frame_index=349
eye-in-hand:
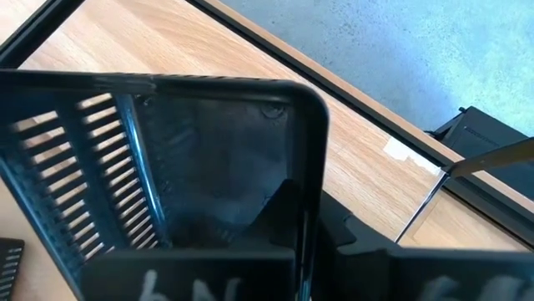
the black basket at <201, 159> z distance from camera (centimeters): 15.1
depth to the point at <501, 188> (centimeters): 22.5
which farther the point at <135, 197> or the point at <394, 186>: point at <394, 186>
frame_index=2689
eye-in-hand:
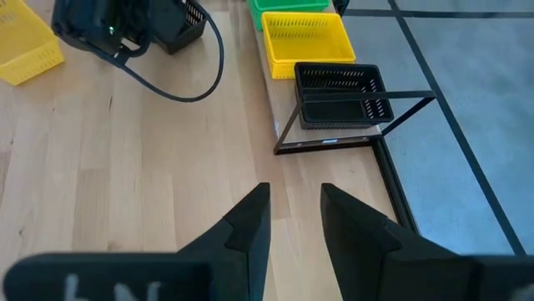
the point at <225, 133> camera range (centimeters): 50.2
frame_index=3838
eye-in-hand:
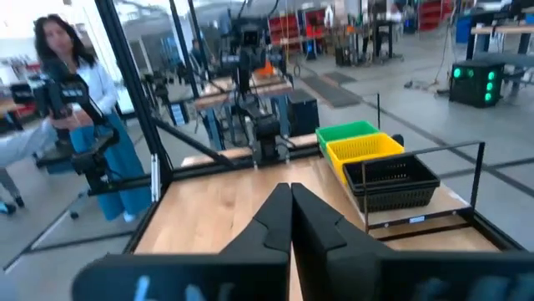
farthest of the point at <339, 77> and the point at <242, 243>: point at <339, 77>
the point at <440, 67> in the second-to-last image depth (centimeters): 194.5
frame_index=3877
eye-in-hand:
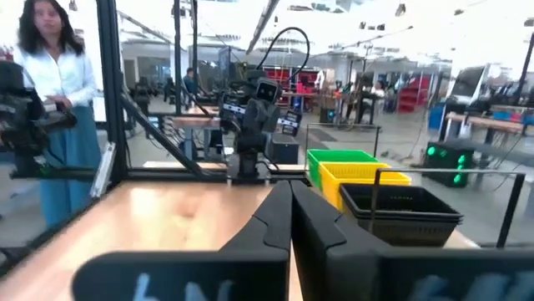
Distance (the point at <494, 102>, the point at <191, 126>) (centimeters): 338.5
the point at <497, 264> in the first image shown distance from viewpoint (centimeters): 3.4
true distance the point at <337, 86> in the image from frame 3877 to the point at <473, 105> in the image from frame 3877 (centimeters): 211.8
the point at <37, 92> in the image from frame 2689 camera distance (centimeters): 46.8
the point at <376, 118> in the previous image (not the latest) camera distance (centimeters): 311.9
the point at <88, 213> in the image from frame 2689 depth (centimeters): 40.4
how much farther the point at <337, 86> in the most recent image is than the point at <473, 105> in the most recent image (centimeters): 162.3
